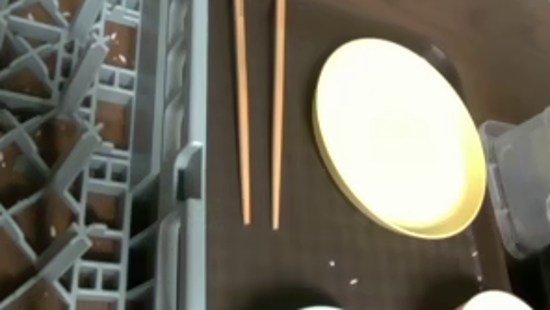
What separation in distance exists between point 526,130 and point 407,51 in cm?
13.4

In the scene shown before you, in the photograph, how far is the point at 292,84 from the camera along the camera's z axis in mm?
497

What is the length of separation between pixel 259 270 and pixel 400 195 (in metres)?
0.154

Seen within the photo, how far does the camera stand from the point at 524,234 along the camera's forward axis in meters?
0.565

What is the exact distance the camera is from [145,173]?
1.191 ft

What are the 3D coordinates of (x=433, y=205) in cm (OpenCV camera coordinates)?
(13.5, 4.2, 52.4)

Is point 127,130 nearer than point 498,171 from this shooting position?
Yes

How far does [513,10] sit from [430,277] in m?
0.405

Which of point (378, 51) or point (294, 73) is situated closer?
point (294, 73)

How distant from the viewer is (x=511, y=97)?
26.12 inches

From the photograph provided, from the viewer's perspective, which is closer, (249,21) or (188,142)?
(188,142)

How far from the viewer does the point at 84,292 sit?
0.340 metres

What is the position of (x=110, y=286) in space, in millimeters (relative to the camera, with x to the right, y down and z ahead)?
(-95, 76, 351)

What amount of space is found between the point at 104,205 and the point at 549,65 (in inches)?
22.88

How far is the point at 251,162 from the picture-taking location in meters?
0.447

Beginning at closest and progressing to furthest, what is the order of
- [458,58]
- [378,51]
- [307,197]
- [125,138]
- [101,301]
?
[101,301], [125,138], [307,197], [378,51], [458,58]

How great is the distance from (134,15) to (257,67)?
4.20 inches

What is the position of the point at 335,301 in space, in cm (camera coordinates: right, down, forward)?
(4.3, 10.5, 44.2)

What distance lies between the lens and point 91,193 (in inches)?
14.47

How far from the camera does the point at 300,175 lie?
46.7 cm

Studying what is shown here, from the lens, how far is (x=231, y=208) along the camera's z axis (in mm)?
424

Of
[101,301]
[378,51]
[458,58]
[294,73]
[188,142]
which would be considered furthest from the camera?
[458,58]

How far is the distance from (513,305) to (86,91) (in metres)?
0.349
